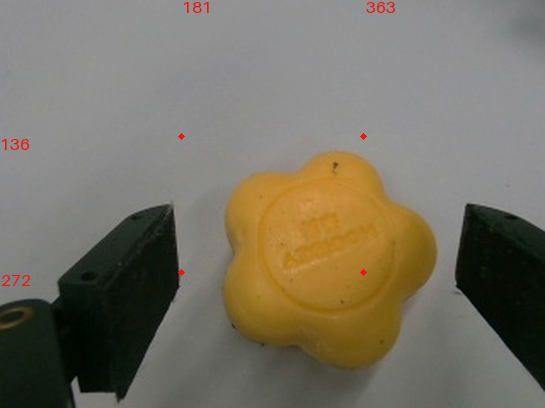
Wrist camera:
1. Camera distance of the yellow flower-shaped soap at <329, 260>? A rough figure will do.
about 10 centimetres
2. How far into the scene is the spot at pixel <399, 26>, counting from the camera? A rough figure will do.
about 18 centimetres
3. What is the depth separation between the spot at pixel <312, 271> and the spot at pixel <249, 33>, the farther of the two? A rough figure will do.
about 8 centimetres
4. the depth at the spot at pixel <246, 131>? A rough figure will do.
about 16 centimetres
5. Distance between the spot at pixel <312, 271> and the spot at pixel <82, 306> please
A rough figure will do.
about 6 centimetres
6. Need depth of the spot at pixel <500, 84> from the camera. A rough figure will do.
about 16 centimetres
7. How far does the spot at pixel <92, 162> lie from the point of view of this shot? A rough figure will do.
about 15 centimetres
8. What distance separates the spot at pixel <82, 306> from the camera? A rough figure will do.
about 6 centimetres
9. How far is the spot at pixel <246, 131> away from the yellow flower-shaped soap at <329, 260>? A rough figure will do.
about 8 centimetres
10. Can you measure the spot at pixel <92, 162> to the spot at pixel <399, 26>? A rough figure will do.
about 15 centimetres
